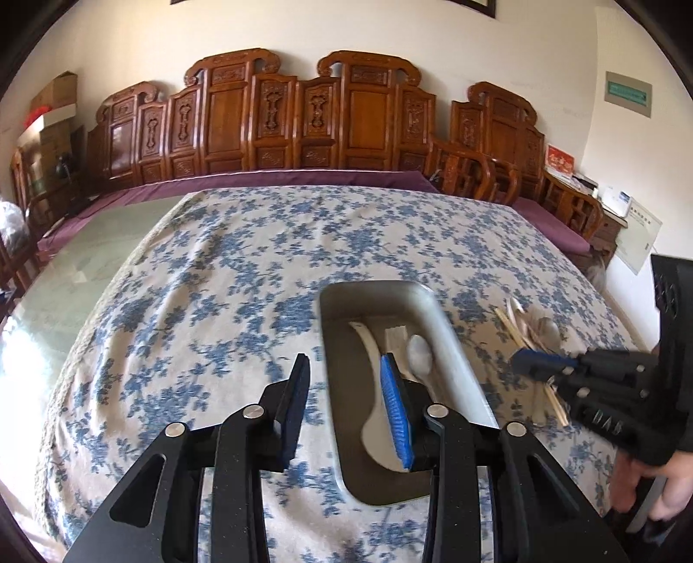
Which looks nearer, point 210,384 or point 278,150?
point 210,384

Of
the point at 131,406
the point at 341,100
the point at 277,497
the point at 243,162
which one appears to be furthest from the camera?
the point at 243,162

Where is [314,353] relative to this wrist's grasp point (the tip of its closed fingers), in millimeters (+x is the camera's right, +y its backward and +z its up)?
(-33, -140, -26)

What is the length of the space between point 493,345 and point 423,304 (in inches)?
4.47

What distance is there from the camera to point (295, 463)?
0.598 feet

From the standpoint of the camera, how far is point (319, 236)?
44.8cm

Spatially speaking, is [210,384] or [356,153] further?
[356,153]

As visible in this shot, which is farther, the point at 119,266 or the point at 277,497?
the point at 119,266

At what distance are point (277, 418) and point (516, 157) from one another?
1755 millimetres

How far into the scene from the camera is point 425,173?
1240mm

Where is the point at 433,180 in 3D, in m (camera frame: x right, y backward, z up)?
(0.416, -1.139, 0.545)

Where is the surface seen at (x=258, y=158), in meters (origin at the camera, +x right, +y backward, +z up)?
(-0.428, -1.137, 0.668)

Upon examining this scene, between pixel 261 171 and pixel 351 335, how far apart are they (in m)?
1.102

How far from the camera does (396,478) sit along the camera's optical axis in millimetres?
177

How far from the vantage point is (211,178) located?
106.0cm

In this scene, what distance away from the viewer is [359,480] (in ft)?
0.573

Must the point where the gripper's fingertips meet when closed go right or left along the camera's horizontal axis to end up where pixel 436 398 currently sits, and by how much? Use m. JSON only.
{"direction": "right", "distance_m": 0.089}

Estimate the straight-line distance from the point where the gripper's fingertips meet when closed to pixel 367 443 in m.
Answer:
0.115

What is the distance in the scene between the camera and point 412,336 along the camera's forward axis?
0.268 meters

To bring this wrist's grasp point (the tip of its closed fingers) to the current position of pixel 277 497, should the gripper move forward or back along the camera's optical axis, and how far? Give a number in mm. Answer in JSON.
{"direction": "forward", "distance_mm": 27}

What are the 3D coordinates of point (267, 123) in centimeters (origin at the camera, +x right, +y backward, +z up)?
(-38.0, -105.7, 82.8)

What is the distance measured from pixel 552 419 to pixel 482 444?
262mm

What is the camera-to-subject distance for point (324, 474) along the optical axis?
0.582ft

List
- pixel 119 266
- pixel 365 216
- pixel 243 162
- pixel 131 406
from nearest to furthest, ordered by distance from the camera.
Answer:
pixel 131 406, pixel 119 266, pixel 365 216, pixel 243 162

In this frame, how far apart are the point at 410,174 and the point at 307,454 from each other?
1265 millimetres

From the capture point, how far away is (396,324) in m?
0.303

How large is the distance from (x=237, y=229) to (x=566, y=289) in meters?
0.662
